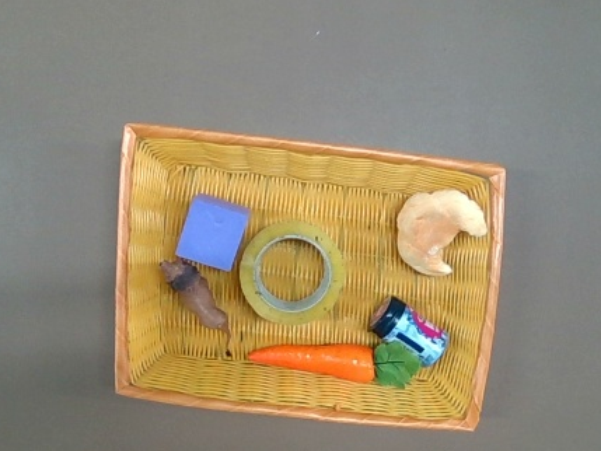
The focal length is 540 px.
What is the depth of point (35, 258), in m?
0.620
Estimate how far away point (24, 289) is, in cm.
62.2
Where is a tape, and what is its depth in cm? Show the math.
Location: (275, 308)
Opposite edges: (240, 273), (343, 273)
Apparent size = 343 - 240 = 103 px
Physical size ≈ 11.3 cm
Depth = focal length · physical size / apparent size = 540 · 11.3 / 103 = 59.2 cm
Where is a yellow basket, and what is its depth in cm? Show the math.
Location: (349, 192)
Opposite edges: (118, 260), (496, 300)
Apparent size = √((496 - 118)² + (300 - 260)²) = 380 px
Physical size ≈ 39.4 cm
Depth = focal length · physical size / apparent size = 540 · 39.4 / 380 = 56.0 cm
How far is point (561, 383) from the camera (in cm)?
64.7
